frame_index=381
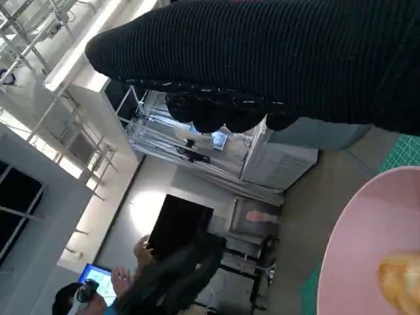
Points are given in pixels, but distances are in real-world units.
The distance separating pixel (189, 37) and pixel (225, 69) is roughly 1.4 centimetres.
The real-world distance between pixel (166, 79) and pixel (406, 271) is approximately 26.2 centimetres.
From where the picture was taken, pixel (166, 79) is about 7.9 centimetres away.
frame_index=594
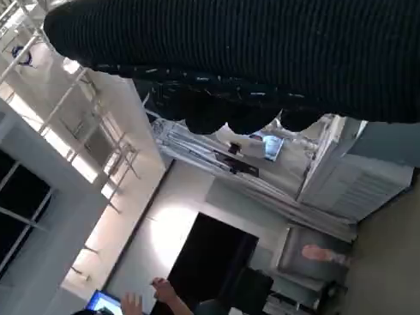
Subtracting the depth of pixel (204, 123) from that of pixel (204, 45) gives -5.3 centimetres.
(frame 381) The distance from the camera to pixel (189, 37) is 7.2 centimetres.
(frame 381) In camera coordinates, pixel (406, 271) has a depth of 22.5 centimetres.
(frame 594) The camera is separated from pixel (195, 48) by 7.3 centimetres.
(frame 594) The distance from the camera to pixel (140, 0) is 7.6 centimetres.
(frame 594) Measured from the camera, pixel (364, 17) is 6.1 centimetres away.
